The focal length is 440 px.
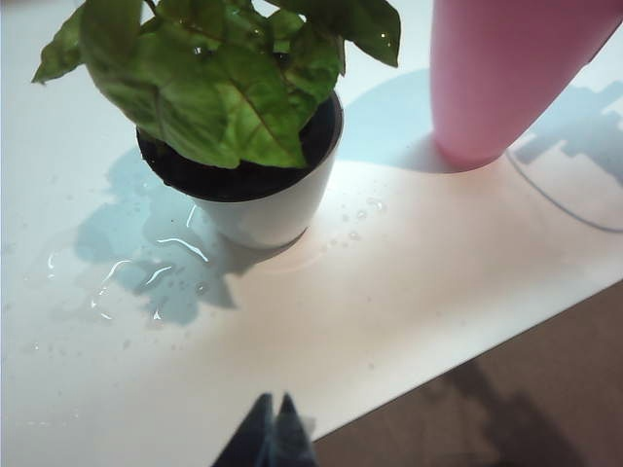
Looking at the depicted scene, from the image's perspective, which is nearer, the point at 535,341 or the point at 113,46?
the point at 113,46

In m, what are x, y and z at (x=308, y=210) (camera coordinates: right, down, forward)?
(-0.009, -0.019, 0.346)

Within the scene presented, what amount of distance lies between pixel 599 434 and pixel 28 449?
16.70 inches

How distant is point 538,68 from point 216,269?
29.1 centimetres

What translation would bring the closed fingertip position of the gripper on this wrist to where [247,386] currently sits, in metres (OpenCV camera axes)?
(-0.046, 0.080, 0.247)

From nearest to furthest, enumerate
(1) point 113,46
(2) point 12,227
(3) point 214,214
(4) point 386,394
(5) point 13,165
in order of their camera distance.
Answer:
(1) point 113,46
(3) point 214,214
(4) point 386,394
(2) point 12,227
(5) point 13,165

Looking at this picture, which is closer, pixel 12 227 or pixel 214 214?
pixel 214 214

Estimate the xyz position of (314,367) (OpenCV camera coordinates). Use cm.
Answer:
(-0.4, 10.5, 35.1)

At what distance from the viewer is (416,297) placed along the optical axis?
382 millimetres

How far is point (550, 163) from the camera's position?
17.96 inches

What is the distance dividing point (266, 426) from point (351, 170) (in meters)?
0.371

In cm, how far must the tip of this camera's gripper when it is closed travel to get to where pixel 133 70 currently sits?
13.0

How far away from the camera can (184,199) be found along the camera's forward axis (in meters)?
0.420

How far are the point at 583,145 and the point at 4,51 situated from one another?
2.144ft

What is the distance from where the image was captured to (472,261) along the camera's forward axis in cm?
40.0

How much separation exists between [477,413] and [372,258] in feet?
0.489

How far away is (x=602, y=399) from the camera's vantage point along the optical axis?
352 mm

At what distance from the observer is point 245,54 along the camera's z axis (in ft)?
0.661

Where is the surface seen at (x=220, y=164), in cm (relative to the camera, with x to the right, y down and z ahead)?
(-4.1, -2.9, 18.3)

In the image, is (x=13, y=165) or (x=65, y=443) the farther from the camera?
(x=13, y=165)

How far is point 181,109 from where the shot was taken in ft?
0.537

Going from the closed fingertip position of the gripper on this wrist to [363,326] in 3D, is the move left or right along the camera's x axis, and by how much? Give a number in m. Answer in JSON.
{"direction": "right", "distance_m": 0.046}

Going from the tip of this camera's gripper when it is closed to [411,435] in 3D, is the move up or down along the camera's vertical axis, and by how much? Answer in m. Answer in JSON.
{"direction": "down", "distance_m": 0.112}

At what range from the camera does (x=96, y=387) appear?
33.8 centimetres

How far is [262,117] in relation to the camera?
19.5 cm

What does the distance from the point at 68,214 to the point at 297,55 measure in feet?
0.977

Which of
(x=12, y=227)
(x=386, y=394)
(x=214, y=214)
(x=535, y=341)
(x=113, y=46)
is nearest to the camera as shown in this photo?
(x=113, y=46)
